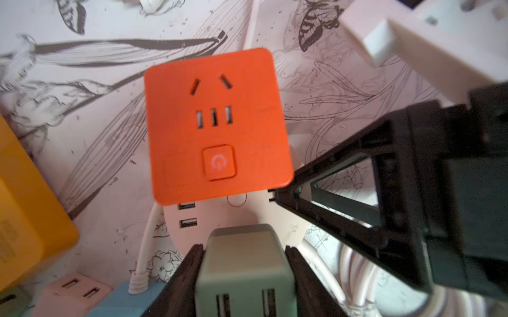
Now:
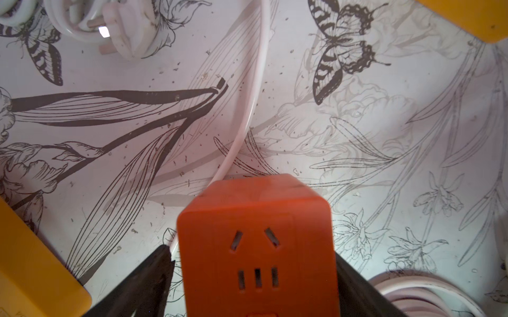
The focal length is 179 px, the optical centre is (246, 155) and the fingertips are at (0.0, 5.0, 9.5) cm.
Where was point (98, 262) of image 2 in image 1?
[92, 195]
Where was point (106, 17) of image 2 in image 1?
out of view
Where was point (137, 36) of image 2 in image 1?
out of view
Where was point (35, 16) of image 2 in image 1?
out of view
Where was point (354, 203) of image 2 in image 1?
[342, 134]
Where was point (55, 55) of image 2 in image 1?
[82, 11]
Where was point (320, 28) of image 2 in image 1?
out of view
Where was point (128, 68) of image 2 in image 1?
[143, 22]
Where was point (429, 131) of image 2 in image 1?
[399, 73]
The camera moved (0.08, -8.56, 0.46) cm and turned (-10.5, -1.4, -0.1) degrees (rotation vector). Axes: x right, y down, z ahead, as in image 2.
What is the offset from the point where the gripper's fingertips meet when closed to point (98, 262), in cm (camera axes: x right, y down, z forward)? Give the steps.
Match in image 1: (92, 195)
Lens distortion: small
With the camera's turn undone = (92, 195) rotated by (10.5, 1.4, 0.1) degrees = (103, 161)
Parallax in y = 161 - 262 = -101 px
Pixels from centre = 161 - 155 = 6 px
Depth = (focal length * move down - pixels from centre * move ahead) / parallax = (179 * (-8.56) - 6 * 0.46) / (-101) = (-1532.24 - 2.76) / (-101) = -1535 / (-101) = 15.2 cm
Right of the camera ≈ -12.6 cm
Down from the camera ≈ 8.7 cm
Offset = (right, down, depth) - fingertips = (-12.6, 8.7, 15.2) - (0.0, 5.0, 9.5) = (-12.6, 3.7, 5.7) cm
Between the fingers? no
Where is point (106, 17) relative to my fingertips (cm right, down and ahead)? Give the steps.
Match in image 1: out of view, so can't triangulate
Depth ≈ 12.2 cm
Right of the camera ≈ -9.6 cm
Down from the camera ≈ -8.9 cm
Offset = (right, down, depth) - fingertips = (-9.6, -8.9, 12.2) - (0.0, 5.0, 9.5) = (-9.6, -13.9, 2.7) cm
Between the fingers? no
